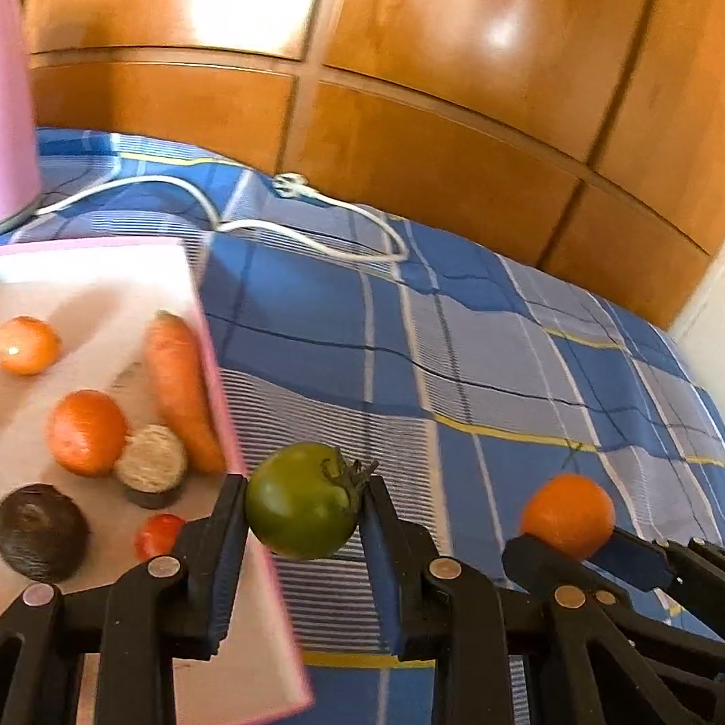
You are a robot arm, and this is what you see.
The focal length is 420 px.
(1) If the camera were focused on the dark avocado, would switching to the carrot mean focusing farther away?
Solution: yes
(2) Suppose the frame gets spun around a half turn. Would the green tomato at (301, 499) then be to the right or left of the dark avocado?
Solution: left
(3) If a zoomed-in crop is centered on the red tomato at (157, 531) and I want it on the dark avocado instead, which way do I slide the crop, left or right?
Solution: left
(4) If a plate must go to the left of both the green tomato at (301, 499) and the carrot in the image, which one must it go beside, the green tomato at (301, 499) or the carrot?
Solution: the carrot
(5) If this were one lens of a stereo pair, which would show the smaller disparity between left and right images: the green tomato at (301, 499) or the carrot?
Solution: the carrot
